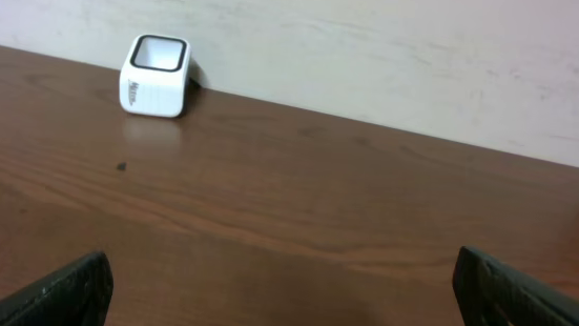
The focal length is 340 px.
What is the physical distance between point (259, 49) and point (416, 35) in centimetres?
24.7

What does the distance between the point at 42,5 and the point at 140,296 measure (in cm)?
56.4

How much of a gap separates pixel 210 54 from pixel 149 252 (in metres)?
0.381

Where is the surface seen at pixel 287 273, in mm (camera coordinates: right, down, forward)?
(-2, 96, 296)

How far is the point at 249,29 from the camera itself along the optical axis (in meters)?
0.539

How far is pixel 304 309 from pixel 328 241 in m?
0.082

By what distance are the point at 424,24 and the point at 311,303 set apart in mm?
442

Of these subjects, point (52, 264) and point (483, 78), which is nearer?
point (52, 264)

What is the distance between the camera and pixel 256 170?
41.7 cm

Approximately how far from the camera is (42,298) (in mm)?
67

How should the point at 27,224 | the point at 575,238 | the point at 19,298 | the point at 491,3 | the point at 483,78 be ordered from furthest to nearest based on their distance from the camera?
the point at 483,78 > the point at 491,3 > the point at 575,238 > the point at 27,224 > the point at 19,298

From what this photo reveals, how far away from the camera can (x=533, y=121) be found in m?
0.581

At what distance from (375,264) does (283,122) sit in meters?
0.282

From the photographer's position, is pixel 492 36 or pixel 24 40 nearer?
pixel 492 36

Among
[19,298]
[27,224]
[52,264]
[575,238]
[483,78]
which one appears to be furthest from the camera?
[483,78]

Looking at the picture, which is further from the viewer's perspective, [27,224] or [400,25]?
[400,25]

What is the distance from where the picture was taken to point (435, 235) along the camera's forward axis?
1.238 ft

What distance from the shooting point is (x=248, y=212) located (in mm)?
351

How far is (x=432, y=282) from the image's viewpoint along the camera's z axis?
0.319 metres

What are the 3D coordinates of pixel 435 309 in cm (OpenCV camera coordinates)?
(12.3, 12.4, 29.4)

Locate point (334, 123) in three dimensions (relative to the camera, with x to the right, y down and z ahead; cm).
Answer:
(7.4, -6.6, 56.9)

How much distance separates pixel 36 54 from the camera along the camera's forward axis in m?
0.596

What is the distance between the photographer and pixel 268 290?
27.9 cm
